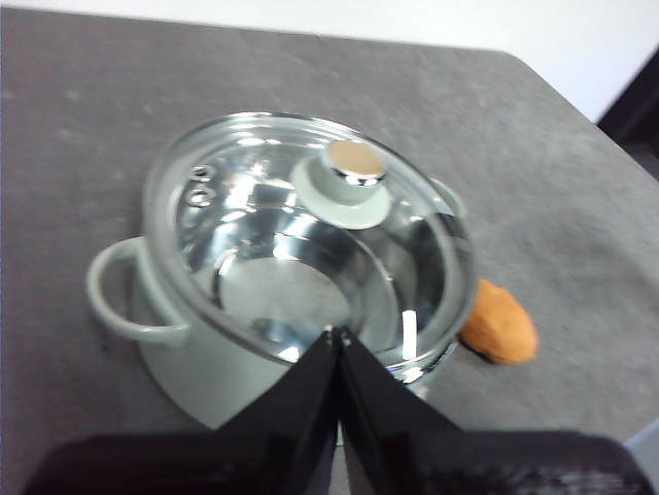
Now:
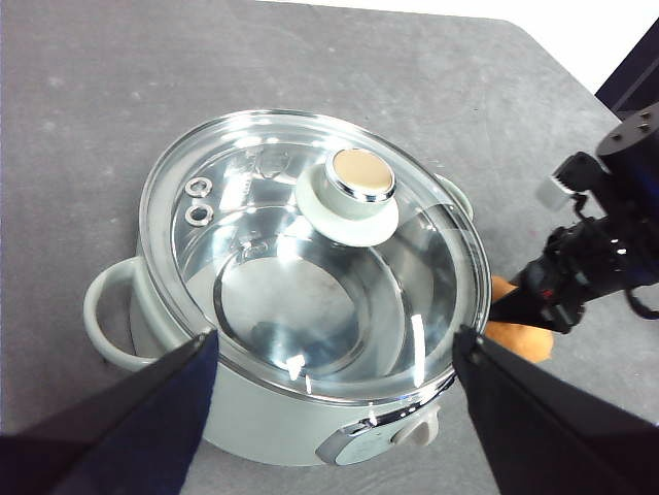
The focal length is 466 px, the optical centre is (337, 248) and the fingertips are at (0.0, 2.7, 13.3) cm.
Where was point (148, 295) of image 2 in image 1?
[150, 270]
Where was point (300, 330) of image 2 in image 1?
[294, 321]
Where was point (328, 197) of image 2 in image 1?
[323, 184]
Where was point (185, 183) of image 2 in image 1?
[190, 172]
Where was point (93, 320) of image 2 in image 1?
[96, 292]
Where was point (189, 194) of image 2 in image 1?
[194, 183]
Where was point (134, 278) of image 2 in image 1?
[136, 256]
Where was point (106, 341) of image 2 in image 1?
[108, 310]
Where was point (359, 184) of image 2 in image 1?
[351, 170]
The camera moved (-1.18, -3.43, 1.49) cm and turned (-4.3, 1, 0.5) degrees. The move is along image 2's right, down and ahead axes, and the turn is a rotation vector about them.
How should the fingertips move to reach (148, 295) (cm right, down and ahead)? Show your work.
Same point in image 1: (150, 270)
Lens distortion: small
Without the rotation = (150, 270) rotated by (4.3, -1, -0.5) degrees = (141, 237)
Disparity in y = 237 - 295 = -58 px
Pixels from centre = 237 - 248 = -11 px
Depth = (focal length · move down - pixels from centre · move ahead) / disparity = (466 · (-3.43) - (-11) · 1.49) / (-58) = (-1598.38 - (-16.39)) / (-58) = -1581.99 / (-58) = 27.3 cm
Right of the camera = (x - centre x) · depth / focal length = (148 - 337) · 27.3 / 466 = -11.1 cm
Down from the camera = (y - centre y) · depth / focal length = (295 - 248) · 27.3 / 466 = 2.8 cm
Offset = (right, down, depth) - fingertips = (-11.1, 2.8, 27.3) - (0.0, 2.7, 13.3) = (-11.1, 0.1, 14.0) cm
Is that point where the fingertips would close? no
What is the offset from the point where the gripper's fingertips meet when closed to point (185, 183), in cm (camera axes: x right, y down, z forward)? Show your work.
Same point in image 1: (190, 172)
Lens distortion: small
Without the rotation = (190, 172) rotated by (4.3, -1, -0.5) degrees = (178, 136)
Disparity in y = 136 - 183 = -47 px
Pixels from centre = 136 - 248 = -112 px
Depth = (focal length · move down - pixels from centre · move ahead) / disparity = (466 · (-3.43) - (-112) · 1.49) / (-47) = (-1598.38 - (-166.88)) / (-47) = -1431.5 / (-47) = 30.5 cm
Right of the camera = (x - centre x) · depth / focal length = (185 - 337) · 30.5 / 466 = -9.9 cm
Down from the camera = (y - centre y) · depth / focal length = (183 - 248) · 30.5 / 466 = -4.3 cm
Offset = (right, down, depth) - fingertips = (-9.9, -4.3, 30.5) - (0.0, 2.7, 13.3) = (-9.9, -7.0, 17.2) cm
Is that point where the fingertips would close? no
